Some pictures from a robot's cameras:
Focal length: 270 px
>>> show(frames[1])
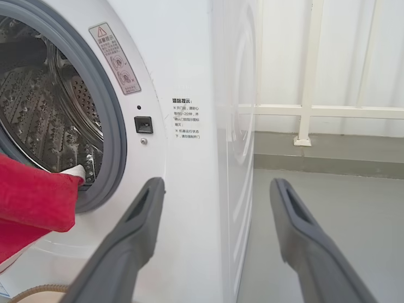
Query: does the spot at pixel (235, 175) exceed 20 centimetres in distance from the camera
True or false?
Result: true
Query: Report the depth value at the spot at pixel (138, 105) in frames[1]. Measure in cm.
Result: 33.0 centimetres
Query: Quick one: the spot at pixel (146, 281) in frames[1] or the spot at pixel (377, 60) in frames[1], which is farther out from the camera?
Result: the spot at pixel (377, 60) in frames[1]
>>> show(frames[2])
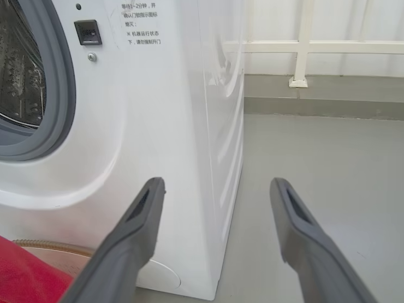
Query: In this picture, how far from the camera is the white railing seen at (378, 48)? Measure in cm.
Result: 98.6 centimetres
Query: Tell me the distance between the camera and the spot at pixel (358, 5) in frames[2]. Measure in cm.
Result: 96.9 centimetres
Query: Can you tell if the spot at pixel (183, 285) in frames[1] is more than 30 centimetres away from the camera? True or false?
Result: true
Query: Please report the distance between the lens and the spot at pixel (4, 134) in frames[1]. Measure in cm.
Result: 51.5 centimetres
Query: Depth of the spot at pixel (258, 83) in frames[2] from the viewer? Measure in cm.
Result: 116.9 centimetres
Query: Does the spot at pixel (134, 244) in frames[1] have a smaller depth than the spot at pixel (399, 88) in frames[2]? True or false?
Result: true
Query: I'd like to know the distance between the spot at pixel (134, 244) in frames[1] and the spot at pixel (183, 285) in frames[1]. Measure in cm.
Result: 39.4 centimetres
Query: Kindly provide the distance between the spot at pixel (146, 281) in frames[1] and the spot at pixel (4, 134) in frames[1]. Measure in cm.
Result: 38.8 centimetres
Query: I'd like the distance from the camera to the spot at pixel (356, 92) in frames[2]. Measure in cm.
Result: 103.4 centimetres
